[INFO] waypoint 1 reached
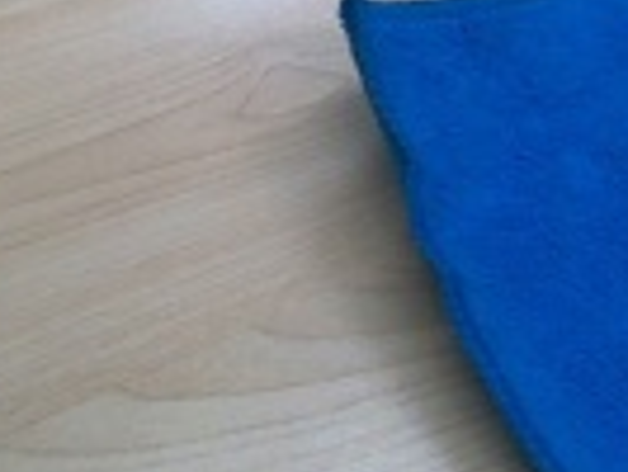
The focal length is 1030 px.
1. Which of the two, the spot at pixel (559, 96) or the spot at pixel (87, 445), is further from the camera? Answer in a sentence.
Between the spot at pixel (559, 96) and the spot at pixel (87, 445), the object deeper in the scene is the spot at pixel (559, 96).
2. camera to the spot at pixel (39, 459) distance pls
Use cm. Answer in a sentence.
The spot at pixel (39, 459) has a depth from the camera of 18.2 cm.
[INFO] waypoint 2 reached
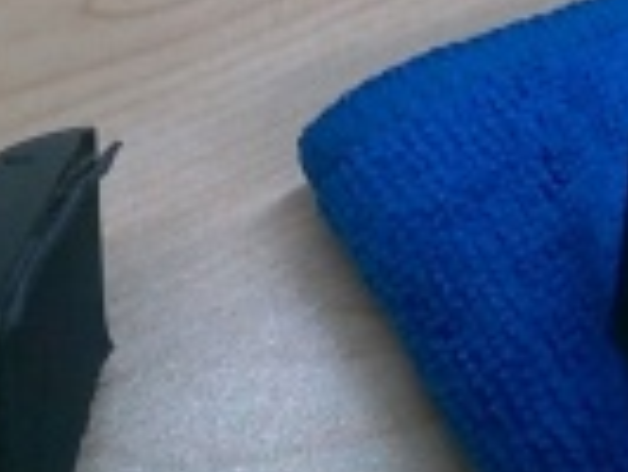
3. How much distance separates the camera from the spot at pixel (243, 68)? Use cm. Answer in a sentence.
The spot at pixel (243, 68) has a depth from the camera of 13.2 cm.
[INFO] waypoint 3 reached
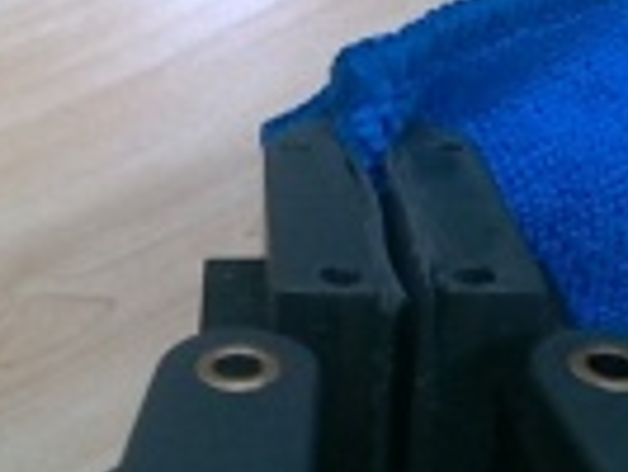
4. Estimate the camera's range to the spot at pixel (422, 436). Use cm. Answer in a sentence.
From the viewpoint of this photo, the spot at pixel (422, 436) is 8.0 cm away.
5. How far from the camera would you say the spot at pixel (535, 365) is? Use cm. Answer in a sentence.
Along the camera's viewing axis, the spot at pixel (535, 365) is 7.1 cm out.
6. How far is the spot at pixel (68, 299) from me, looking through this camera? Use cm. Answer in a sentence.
The distance between the lens and the spot at pixel (68, 299) is 24.2 cm.
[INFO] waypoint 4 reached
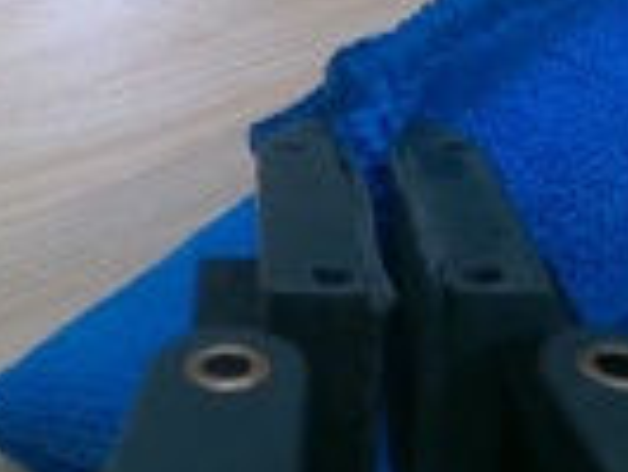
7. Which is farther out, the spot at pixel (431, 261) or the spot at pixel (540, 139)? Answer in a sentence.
Between the spot at pixel (431, 261) and the spot at pixel (540, 139), the object deeper in the scene is the spot at pixel (540, 139).
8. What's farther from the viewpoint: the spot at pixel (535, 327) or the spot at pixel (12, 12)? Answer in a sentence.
Of the spot at pixel (535, 327) and the spot at pixel (12, 12), the camera is farther from the spot at pixel (12, 12).
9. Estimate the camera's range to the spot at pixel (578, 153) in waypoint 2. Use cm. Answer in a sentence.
The z-distance from the camera to the spot at pixel (578, 153) in waypoint 2 is 10.5 cm.
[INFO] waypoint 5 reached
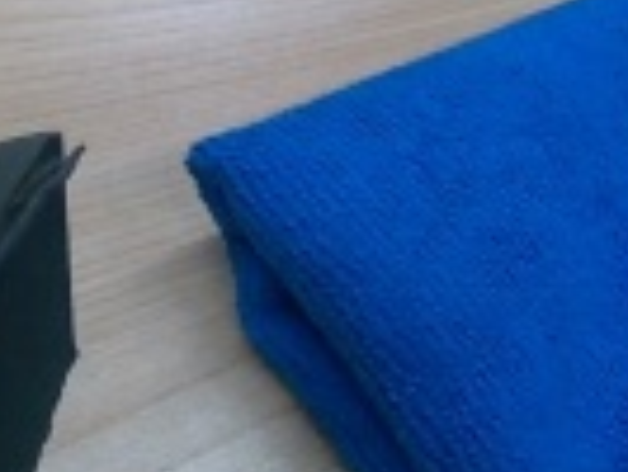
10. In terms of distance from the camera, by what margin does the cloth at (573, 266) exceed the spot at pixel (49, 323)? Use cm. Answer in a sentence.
Along the optical axis, the cloth at (573, 266) is offset behind the spot at pixel (49, 323) by 7.8 cm.
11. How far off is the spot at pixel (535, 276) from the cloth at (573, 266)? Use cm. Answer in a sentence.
The Euclidean distance from the cloth at (573, 266) to the spot at pixel (535, 276) measures 0.9 cm.
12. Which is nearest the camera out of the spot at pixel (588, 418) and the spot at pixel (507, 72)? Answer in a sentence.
Comparing how far the spot at pixel (588, 418) and the spot at pixel (507, 72) are from the camera, the nearer is the spot at pixel (588, 418).
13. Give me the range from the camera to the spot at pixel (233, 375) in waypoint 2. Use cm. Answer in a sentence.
The spot at pixel (233, 375) in waypoint 2 has a depth from the camera of 11.5 cm.
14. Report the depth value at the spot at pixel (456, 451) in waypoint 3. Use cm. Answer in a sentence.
The spot at pixel (456, 451) in waypoint 3 sits 7.9 cm from the camera.
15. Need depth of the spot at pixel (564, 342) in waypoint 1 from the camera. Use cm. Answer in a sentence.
The range from the camera to the spot at pixel (564, 342) in waypoint 1 is 21.1 cm.
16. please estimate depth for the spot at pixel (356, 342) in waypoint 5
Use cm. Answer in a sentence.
Seen from the camera, the spot at pixel (356, 342) in waypoint 5 lies at a depth of 14.7 cm.
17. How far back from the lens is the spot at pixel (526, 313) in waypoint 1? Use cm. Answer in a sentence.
The estimated depth of the spot at pixel (526, 313) in waypoint 1 from the camera is 21.4 cm.
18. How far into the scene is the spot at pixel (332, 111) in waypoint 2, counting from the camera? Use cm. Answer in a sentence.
The spot at pixel (332, 111) in waypoint 2 has a depth from the camera of 9.9 cm.
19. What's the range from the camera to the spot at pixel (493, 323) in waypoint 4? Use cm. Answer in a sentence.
The spot at pixel (493, 323) in waypoint 4 appears at a camera distance of 7.6 cm.
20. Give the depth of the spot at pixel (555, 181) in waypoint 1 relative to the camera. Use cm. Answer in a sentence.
The distance from the camera to the spot at pixel (555, 181) in waypoint 1 is 23.7 cm.
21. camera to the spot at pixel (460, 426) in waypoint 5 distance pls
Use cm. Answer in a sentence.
The spot at pixel (460, 426) in waypoint 5 lies at roughly 14.3 cm from the camera.
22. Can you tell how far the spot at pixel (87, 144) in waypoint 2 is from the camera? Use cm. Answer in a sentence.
Relative to the camera, the spot at pixel (87, 144) in waypoint 2 sits at a depth of 9.2 cm.
